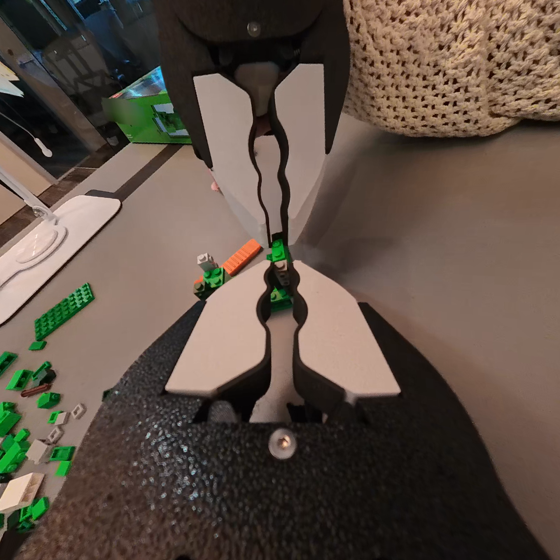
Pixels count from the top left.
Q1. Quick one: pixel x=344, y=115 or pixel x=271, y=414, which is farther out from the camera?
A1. Pixel x=344, y=115.

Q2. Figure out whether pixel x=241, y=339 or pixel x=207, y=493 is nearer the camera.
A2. Pixel x=207, y=493.

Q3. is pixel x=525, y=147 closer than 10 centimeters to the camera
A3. No.

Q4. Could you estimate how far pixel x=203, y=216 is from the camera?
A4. About 28.3 centimeters.

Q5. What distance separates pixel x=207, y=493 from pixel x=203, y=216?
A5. About 27.8 centimeters.

